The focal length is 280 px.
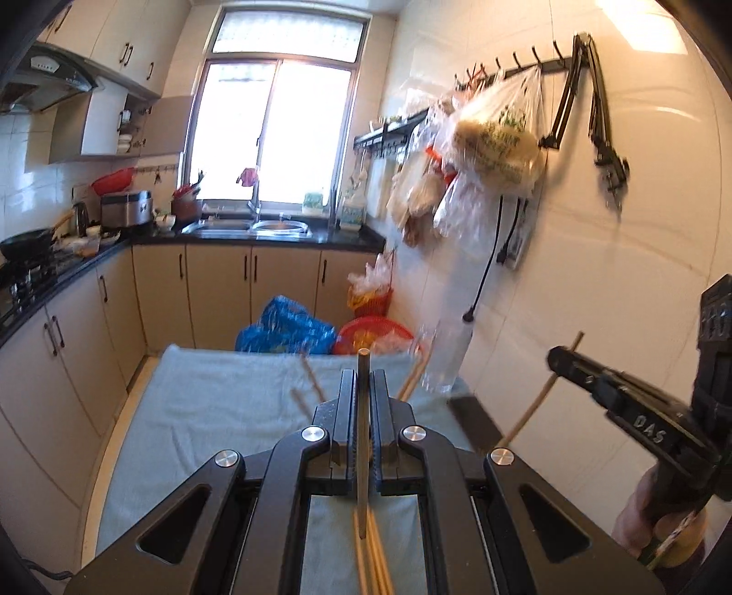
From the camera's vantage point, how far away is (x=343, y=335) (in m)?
1.03

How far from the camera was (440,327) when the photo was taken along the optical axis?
58.4 centimetres

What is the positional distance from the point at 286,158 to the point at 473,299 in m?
1.62

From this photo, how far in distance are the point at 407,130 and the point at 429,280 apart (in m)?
0.70

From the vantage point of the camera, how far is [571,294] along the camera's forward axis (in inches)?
18.95

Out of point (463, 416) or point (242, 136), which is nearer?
point (463, 416)

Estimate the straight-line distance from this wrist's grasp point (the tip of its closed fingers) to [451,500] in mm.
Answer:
82

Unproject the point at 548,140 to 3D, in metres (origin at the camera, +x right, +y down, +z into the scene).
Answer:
(0.404, -0.359, 0.439)

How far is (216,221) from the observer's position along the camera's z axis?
1601mm

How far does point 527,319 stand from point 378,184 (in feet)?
4.11

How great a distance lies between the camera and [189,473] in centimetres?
30.1

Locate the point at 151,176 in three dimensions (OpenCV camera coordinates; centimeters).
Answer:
(-146.1, -88.0, 137.5)

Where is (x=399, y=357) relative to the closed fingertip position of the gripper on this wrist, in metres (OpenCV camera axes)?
(0.091, 0.100, 0.580)

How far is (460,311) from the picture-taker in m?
0.87

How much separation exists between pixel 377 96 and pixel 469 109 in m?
1.52

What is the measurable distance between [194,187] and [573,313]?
1.88 meters

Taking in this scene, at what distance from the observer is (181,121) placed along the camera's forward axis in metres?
1.29

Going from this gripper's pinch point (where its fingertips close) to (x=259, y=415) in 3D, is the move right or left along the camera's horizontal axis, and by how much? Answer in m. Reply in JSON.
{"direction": "left", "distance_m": 0.186}

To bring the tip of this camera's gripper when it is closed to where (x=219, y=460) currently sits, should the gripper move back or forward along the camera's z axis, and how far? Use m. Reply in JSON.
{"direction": "back", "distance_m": 0.068}

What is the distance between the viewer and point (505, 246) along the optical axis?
2.154 feet

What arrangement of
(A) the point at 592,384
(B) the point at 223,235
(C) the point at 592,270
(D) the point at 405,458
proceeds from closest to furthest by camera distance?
(D) the point at 405,458 < (A) the point at 592,384 < (C) the point at 592,270 < (B) the point at 223,235

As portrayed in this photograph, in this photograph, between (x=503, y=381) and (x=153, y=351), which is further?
(x=153, y=351)

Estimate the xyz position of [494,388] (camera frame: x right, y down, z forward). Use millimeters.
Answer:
(360, 230, 694)

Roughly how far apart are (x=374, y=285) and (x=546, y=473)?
105.0cm

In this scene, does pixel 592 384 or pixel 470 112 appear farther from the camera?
pixel 470 112

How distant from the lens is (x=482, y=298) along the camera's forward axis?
76.9 cm

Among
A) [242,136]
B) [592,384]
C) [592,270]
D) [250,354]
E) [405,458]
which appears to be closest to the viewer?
[405,458]
